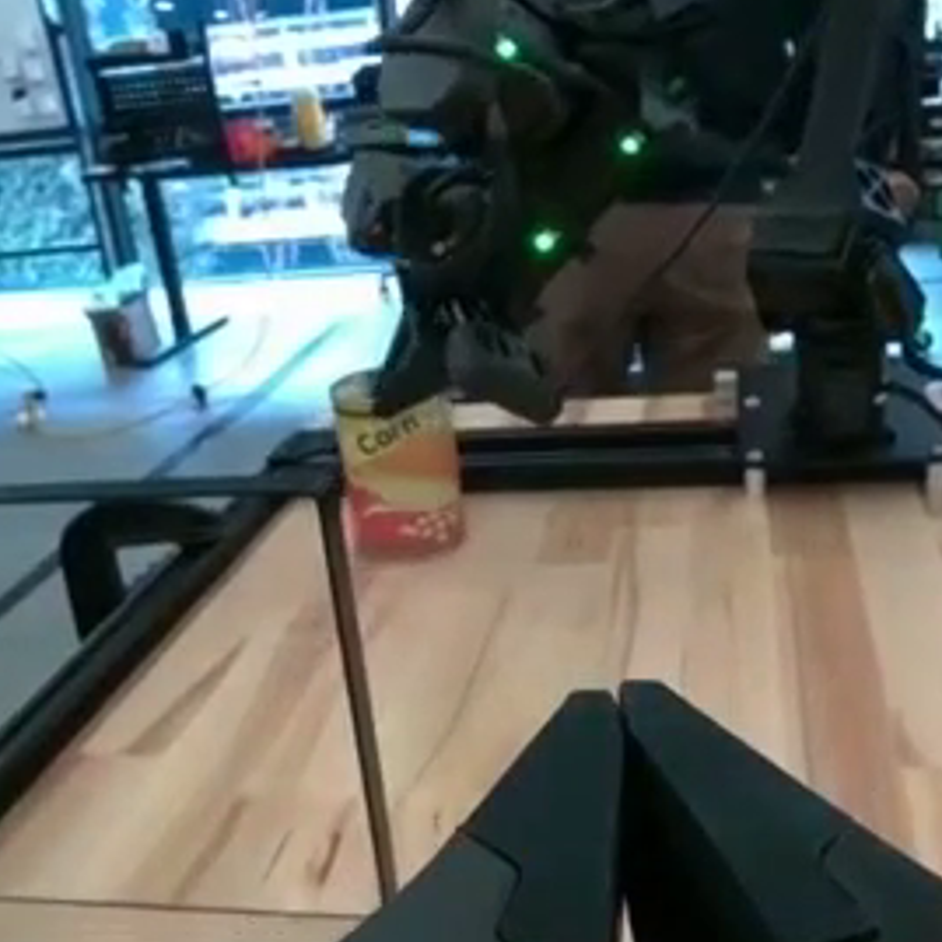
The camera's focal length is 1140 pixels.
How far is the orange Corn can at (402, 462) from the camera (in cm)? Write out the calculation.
Real size ≈ 6.2 cm
Edge pixels: (344, 469), (455, 457)
Apparent size = sqrt((455 - 344)^2 + (469 - 457)^2) = 112 px
Depth = focal length * real size / apparent size = 1140 * 6.2 / 112 = 63.1 cm
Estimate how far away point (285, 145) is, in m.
4.236
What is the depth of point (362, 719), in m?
0.294
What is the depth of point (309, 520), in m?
0.738
